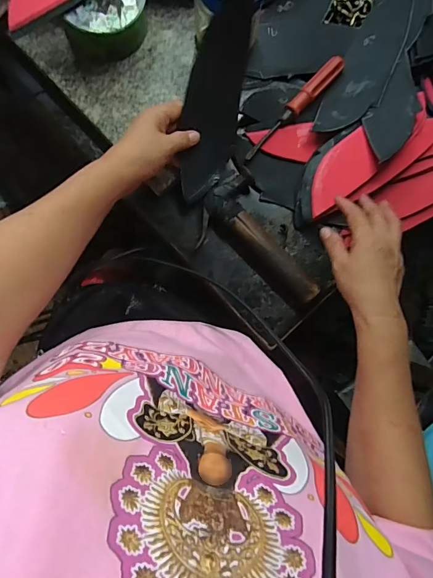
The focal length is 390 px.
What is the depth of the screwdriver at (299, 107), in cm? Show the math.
Opposite edges: (343, 59), (245, 158)
True size parallel to the image plane ≈ 17.6 cm
Size in the image = √((343 − 245)² + (158 − 59)²) = 139 px
Distance from the camera = focal length × true size / size in the image = 390 × 17.6 / 139 = 49.4 cm
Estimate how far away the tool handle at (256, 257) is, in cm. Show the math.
Opposite edges: (206, 195), (309, 303)
True size parallel to the image plane ≈ 18.6 cm
Size in the image = √((309 − 206)² + (303 − 195)²) = 149 px
Distance from the camera = focal length × true size / size in the image = 390 × 18.6 / 149 = 48.7 cm
